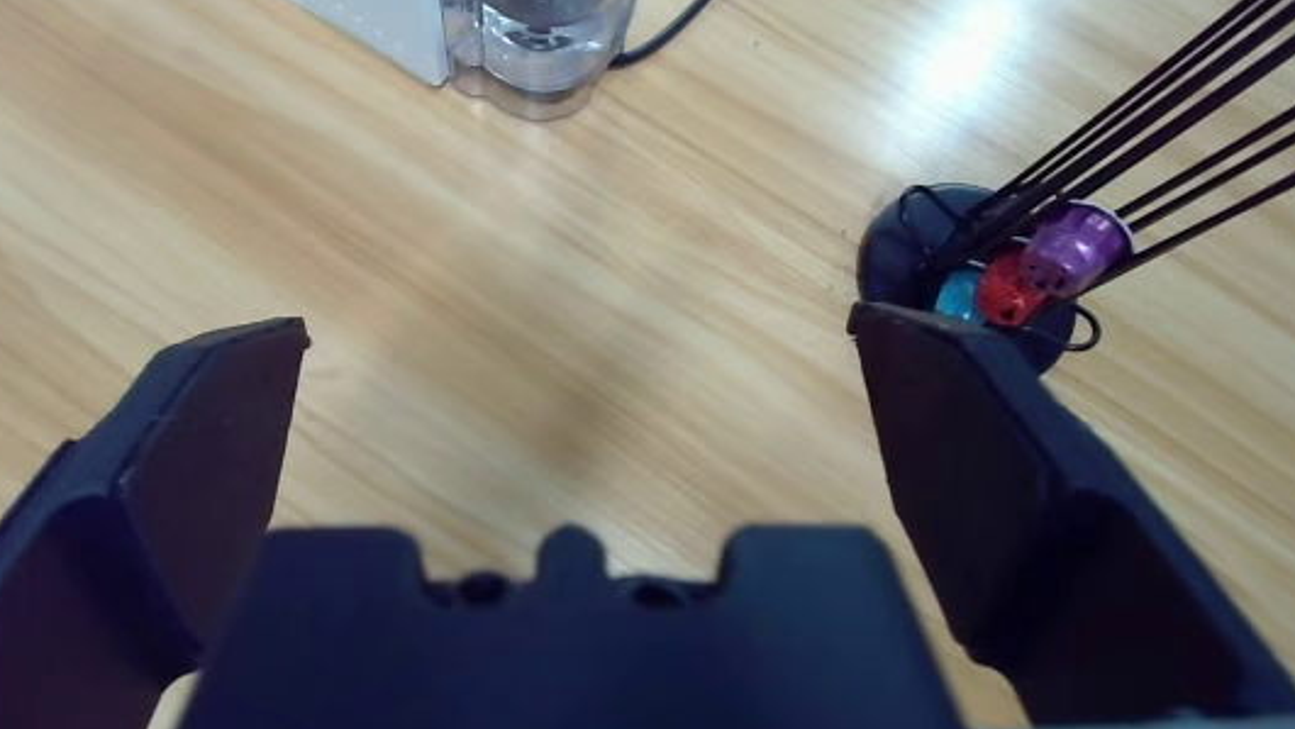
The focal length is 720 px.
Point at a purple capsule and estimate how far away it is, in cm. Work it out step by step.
Position in the image: (1071, 249)
Endpoints: (1049, 222), (1098, 280)
Apparent size = sqrt((1098 - 1049)**2 + (280 - 222)**2) = 76 px
Physical size ~ 2.7 cm
Distance = focal length * physical size / apparent size = 720 * 2.7 / 76 = 25.6 cm
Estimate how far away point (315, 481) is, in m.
0.324
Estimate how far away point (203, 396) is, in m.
0.087
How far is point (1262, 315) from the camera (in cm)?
38.8
